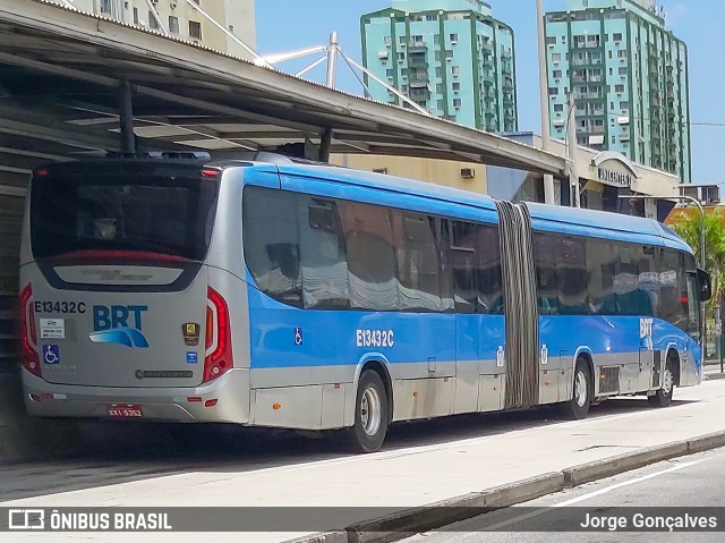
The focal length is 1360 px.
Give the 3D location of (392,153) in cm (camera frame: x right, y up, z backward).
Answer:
(57, 223, -2577)

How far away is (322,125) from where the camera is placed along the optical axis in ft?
70.3

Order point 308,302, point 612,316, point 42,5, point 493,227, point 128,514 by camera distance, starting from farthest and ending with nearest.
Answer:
point 612,316 > point 493,227 > point 308,302 > point 42,5 > point 128,514

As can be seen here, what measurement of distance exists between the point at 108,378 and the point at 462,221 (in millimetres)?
7048

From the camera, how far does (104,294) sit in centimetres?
1433

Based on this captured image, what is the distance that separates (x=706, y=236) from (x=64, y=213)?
50.9 metres

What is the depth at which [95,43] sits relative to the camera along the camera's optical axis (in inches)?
535

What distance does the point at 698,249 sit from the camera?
205 ft

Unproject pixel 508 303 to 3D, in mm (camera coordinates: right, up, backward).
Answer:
(2255, -491, -21078)

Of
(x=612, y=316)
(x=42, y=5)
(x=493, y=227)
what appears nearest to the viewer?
(x=42, y=5)

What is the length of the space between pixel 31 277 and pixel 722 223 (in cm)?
5277

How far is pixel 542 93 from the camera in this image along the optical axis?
3566 cm

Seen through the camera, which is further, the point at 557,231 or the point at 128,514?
the point at 557,231

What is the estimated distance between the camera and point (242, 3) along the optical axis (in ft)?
262

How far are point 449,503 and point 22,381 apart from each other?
6015 millimetres

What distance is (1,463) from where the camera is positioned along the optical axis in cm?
1522

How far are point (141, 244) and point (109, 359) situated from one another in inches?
49.8

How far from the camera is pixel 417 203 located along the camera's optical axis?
60.3 feet

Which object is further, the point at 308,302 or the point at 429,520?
the point at 308,302

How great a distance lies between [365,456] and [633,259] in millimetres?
11369

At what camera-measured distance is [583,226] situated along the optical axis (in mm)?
24109

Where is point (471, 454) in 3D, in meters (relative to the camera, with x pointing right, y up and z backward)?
(1.32, -2.21, -16.48)
